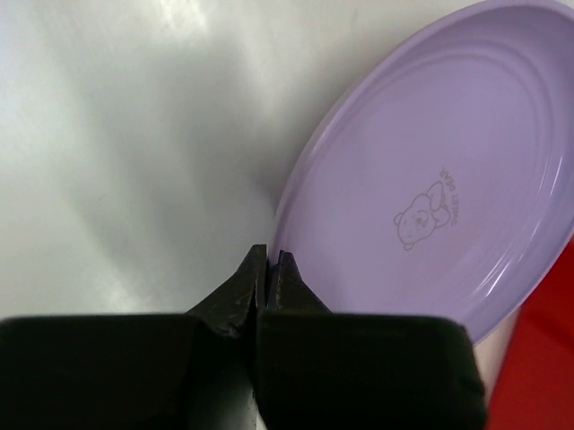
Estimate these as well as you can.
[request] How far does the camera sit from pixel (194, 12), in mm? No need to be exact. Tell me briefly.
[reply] I'd say 138 millimeters.
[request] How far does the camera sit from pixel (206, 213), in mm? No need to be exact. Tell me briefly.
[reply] I'd say 169 millimeters.
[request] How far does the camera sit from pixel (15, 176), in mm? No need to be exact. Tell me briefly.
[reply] I'd say 142 millimeters.
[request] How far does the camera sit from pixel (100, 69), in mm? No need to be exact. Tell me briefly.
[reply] I'd say 137 millimeters.
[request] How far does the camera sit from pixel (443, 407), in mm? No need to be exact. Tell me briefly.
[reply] I'd say 29 millimeters.
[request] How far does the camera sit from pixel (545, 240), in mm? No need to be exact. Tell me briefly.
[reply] I'd say 213 millimeters.
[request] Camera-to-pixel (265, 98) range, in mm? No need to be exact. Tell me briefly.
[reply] 157 millimeters, roughly.
